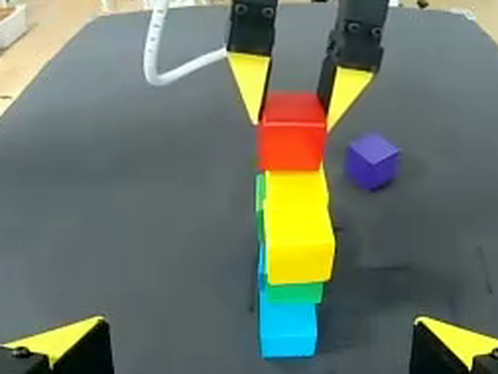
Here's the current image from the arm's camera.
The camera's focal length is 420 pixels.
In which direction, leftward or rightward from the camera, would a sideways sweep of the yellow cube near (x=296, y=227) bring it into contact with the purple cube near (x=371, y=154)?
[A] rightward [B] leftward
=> [A]
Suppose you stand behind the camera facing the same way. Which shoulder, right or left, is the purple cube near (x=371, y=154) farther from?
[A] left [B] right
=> [A]
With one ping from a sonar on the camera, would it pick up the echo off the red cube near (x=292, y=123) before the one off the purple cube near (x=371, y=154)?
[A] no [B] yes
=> [B]
